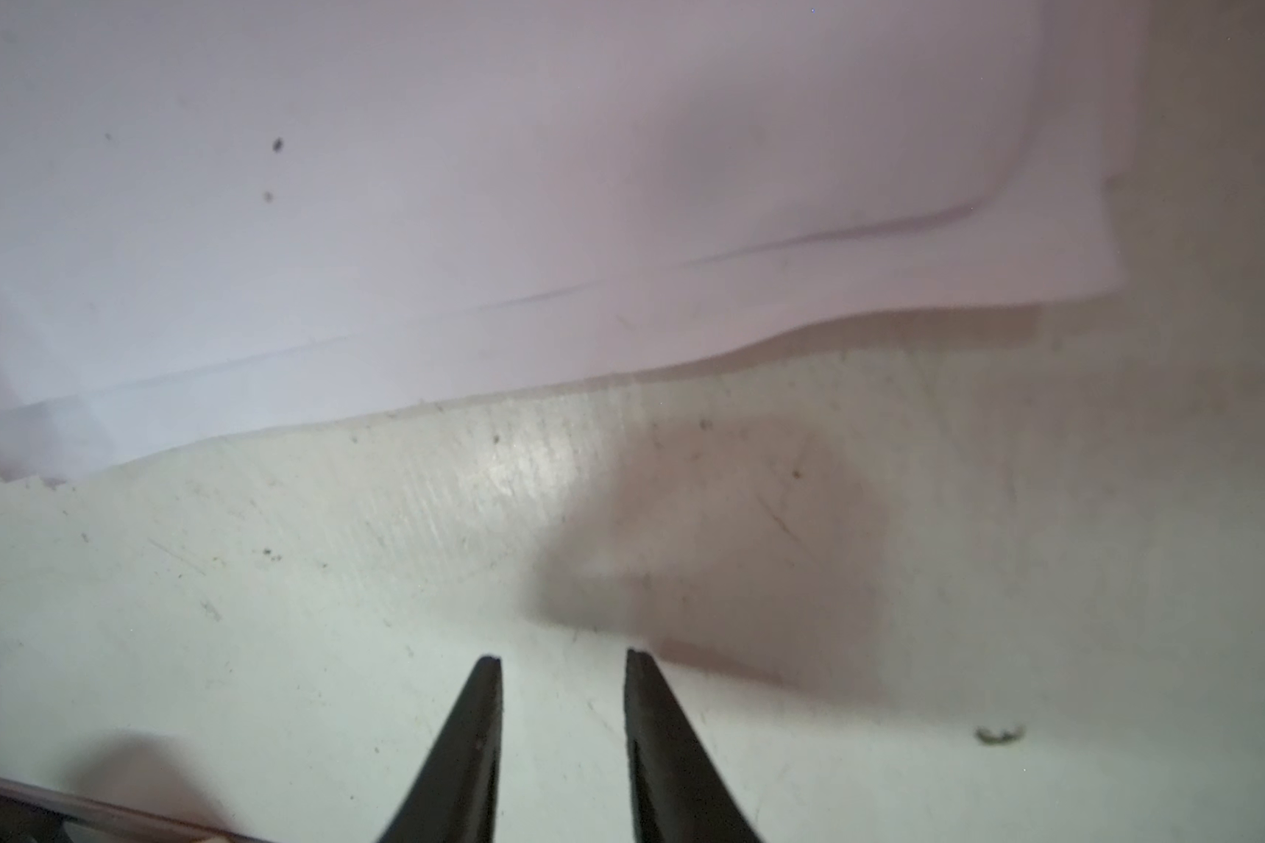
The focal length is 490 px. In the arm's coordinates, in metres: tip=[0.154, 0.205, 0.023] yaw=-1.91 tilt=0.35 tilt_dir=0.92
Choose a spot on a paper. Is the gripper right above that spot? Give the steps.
Paper: pixel (1027, 249)
Spot straight below the gripper: (574, 627)
Error right in the image: about 0.058 m
Error up in the image: about 0.075 m
Image right, in the arm's axes = (cos(yaw), sin(yaw)) = (cos(-1.91), sin(-1.91)) = (-0.333, -0.943)
Image up, in the arm's axes = (-sin(yaw), cos(yaw)) = (0.943, -0.333)
Move = error right * image right + error up * image up = 0.058 * (-0.333, -0.943) + 0.075 * (0.943, -0.333) = (0.051, -0.080) m
Goal = tip + move = (0.154, 0.205) + (0.051, -0.080) = (0.205, 0.125) m
Length of the move = sqrt(0.051^2 + (-0.080)^2) = 0.095 m
Lined up (within 0.02 m)? 0.095 >= 0.02, so no
